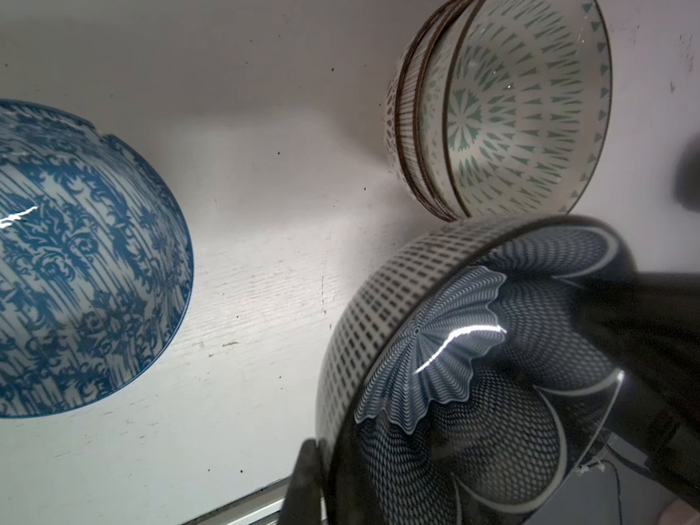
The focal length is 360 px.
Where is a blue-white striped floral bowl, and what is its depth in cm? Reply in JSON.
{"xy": [1, 260], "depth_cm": 17.2}
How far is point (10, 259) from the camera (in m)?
0.174
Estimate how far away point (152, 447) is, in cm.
23.5
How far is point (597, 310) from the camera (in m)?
0.124
